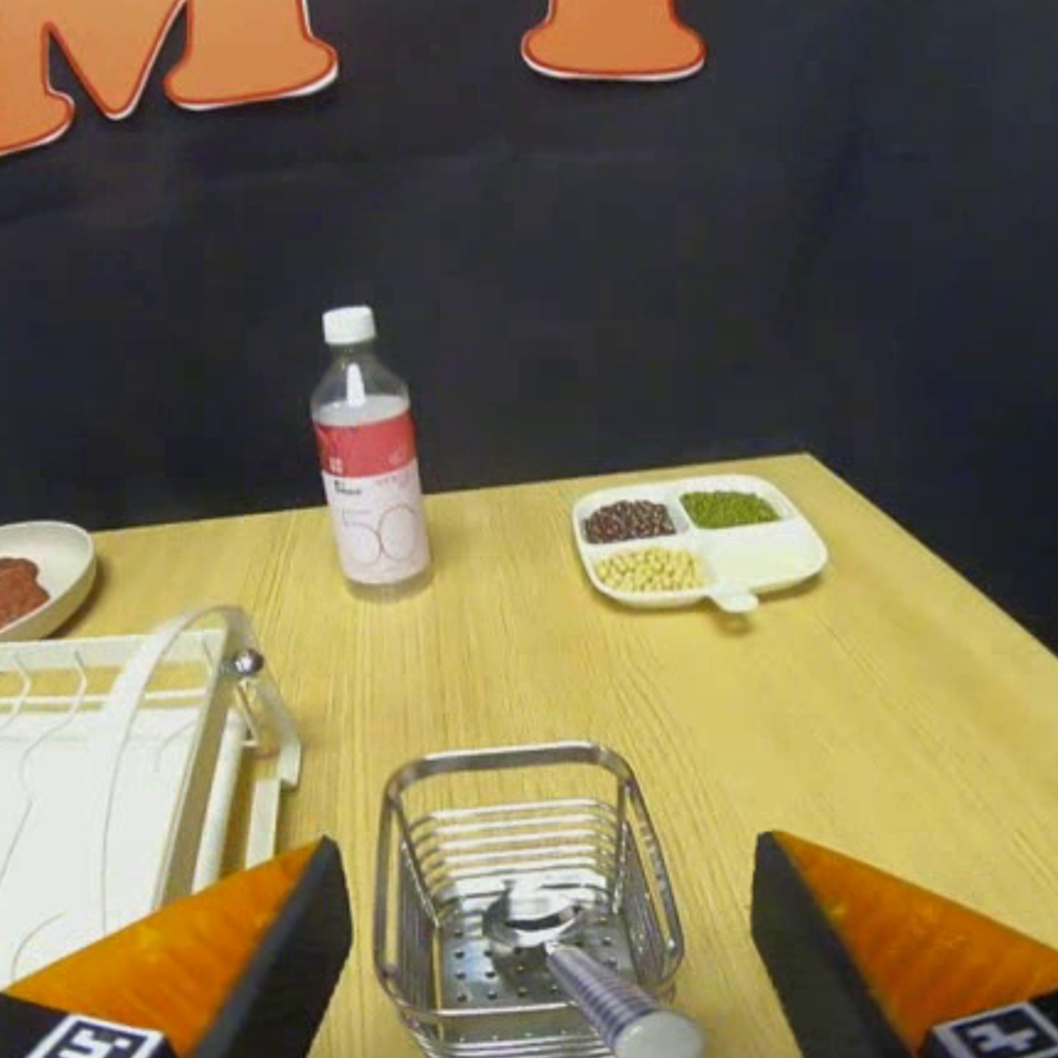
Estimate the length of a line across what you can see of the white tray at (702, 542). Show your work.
Physical size ≈ 15.0 cm
Opposite edges: (579, 558), (819, 536)
Apparent size = √((819 − 579)² + (558 − 536)²) = 241 px
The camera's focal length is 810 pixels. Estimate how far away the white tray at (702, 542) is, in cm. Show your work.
Depth = focal length × physical size ÷ apparent size = 810 × 15.0 ÷ 241 = 50.4 cm
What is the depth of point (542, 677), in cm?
39.9
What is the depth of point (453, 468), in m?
0.700
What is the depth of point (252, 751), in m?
0.348
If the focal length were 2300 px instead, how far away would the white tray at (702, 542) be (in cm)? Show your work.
Depth = focal length × physical size ÷ apparent size = 2300 × 15.0 ÷ 241 = 143.2 cm
